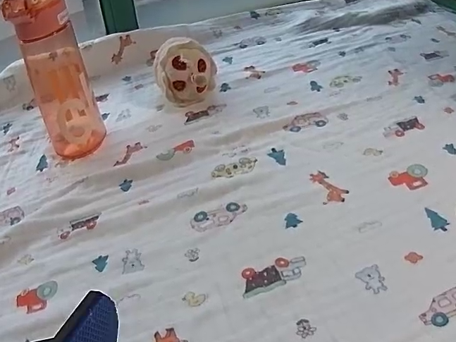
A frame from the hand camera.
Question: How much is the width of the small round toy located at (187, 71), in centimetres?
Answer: 8.0cm.

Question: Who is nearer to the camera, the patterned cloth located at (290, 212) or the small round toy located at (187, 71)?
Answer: The patterned cloth.

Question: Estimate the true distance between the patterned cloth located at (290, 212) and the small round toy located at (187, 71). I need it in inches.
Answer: 9.7in.

